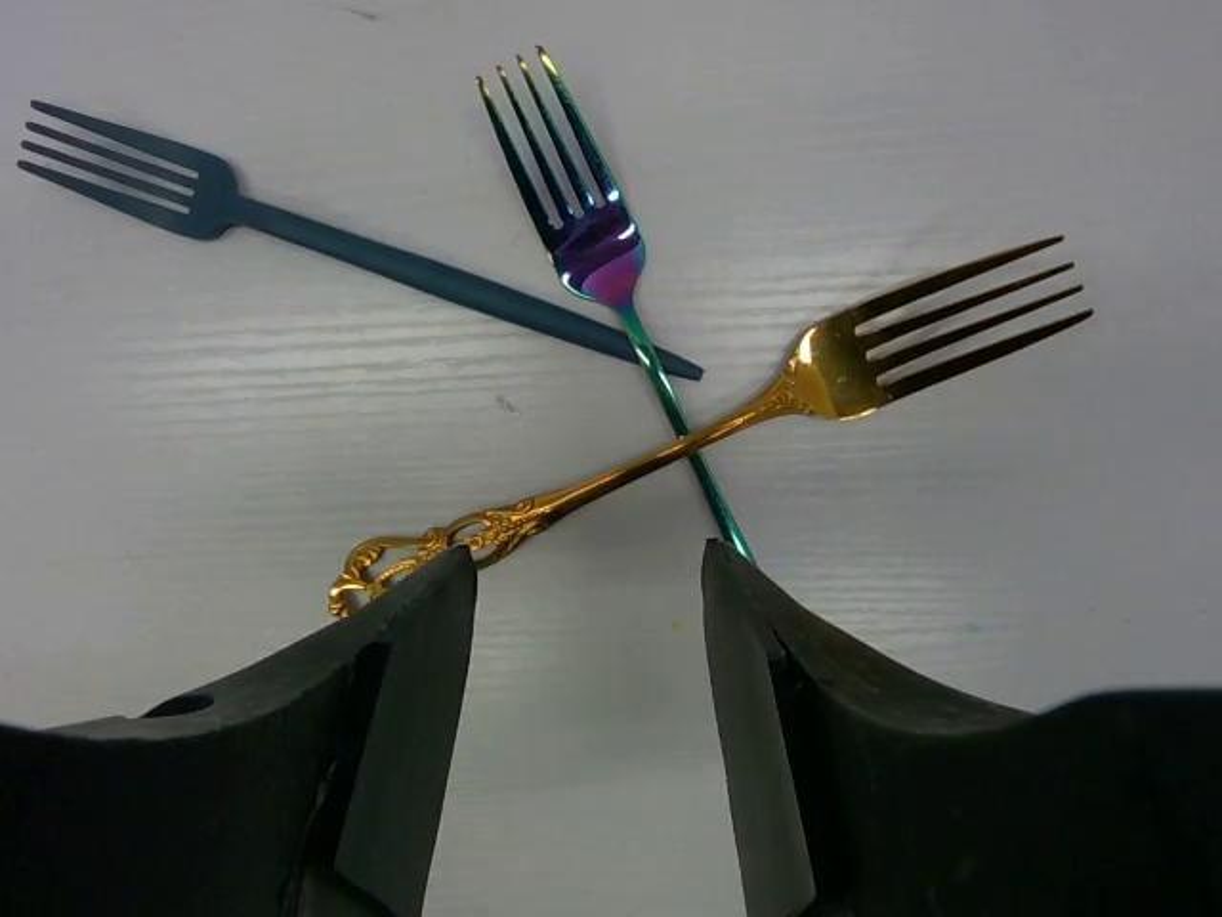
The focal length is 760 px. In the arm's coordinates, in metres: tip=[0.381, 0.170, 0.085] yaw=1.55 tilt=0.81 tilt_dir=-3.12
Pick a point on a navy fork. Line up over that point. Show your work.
Navy fork: at (283, 220)
Where the gripper would land: (607, 520)
Error right in the image ≈ -0.084 m
Error up in the image ≈ 0.082 m
Image right, in the arm's axes = (cos(yaw), sin(yaw)) = (cos(1.55), sin(1.55)) = (0.021, 1.000)
Image up, in the arm's axes = (-sin(yaw), cos(yaw)) = (-1.000, 0.021)
Move = error right * image right + error up * image up = -0.084 * (0.021, 1.000) + 0.082 * (-1.000, 0.021) = (-0.084, -0.082) m
Target = tip + move = (0.381, 0.170) + (-0.084, -0.082) = (0.297, 0.088) m
Length of the move = sqrt((-0.084)^2 + (-0.082)^2) = 0.117 m
Lined up already (within 0.02 m)? 0.117 >= 0.02, so no
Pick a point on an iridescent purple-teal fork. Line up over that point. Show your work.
Iridescent purple-teal fork: at (610, 264)
Where the gripper would land: (607, 520)
Error right in the image ≈ 0.003 m
Error up in the image ≈ 0.069 m
Image right, in the arm's axes = (cos(yaw), sin(yaw)) = (cos(1.55), sin(1.55)) = (0.021, 1.000)
Image up, in the arm's axes = (-sin(yaw), cos(yaw)) = (-1.000, 0.021)
Move = error right * image right + error up * image up = 0.003 * (0.021, 1.000) + 0.069 * (-1.000, 0.021) = (-0.069, 0.004) m
Target = tip + move = (0.381, 0.170) + (-0.069, 0.004) = (0.312, 0.174) m
Length of the move = sqrt((-0.069)^2 + 0.004^2) = 0.069 m
Lined up already (within 0.02 m)? 0.069 >= 0.02, so no
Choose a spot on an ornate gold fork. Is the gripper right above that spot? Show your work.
Ornate gold fork: at (841, 371)
Where the gripper would land: (607, 520)
Error right in the image ≈ 0.063 m
Error up in the image ≈ 0.040 m
Image right, in the arm's axes = (cos(yaw), sin(yaw)) = (cos(1.55), sin(1.55)) = (0.021, 1.000)
Image up, in the arm's axes = (-sin(yaw), cos(yaw)) = (-1.000, 0.021)
Move = error right * image right + error up * image up = 0.063 * (0.021, 1.000) + 0.040 * (-1.000, 0.021) = (-0.039, 0.064) m
Target = tip + move = (0.381, 0.170) + (-0.039, 0.064) = (0.342, 0.234) m
Length of the move = sqrt((-0.039)^2 + 0.064^2) = 0.075 m
Lined up (within 0.02 m)? 0.075 >= 0.02, so no
